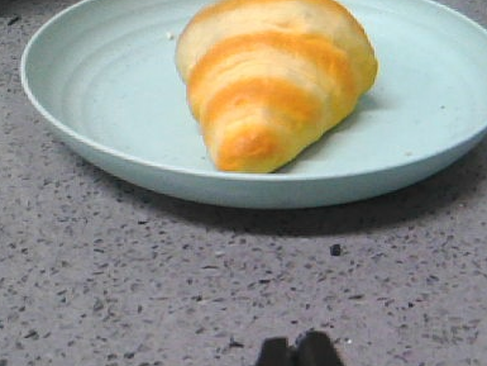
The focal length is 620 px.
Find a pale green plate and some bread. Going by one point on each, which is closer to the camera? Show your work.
Pale green plate: pixel (435, 88), depth ≈ 28.6 cm
Bread: pixel (272, 69), depth ≈ 22.6 cm
Depths: 22.6 < 28.6
Answer: bread
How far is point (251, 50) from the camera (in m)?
0.23
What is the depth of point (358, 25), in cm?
25.5
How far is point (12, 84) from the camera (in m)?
0.28
